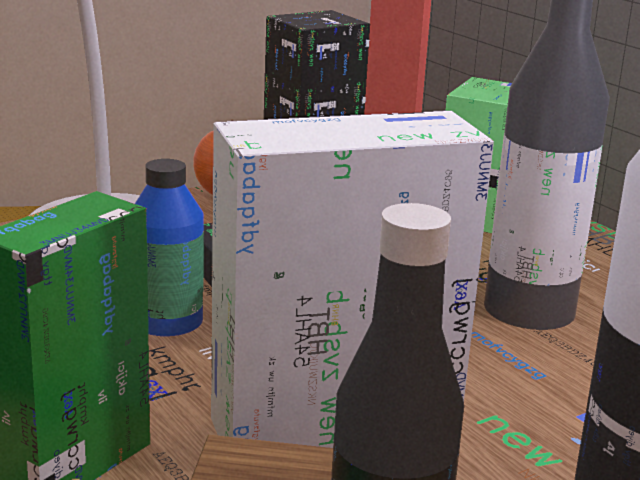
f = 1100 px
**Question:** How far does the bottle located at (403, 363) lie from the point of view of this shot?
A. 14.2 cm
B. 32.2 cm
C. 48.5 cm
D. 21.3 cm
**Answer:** C

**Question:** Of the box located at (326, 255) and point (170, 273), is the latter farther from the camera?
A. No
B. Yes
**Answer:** B

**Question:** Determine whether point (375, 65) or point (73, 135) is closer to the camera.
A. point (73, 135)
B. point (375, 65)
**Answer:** B

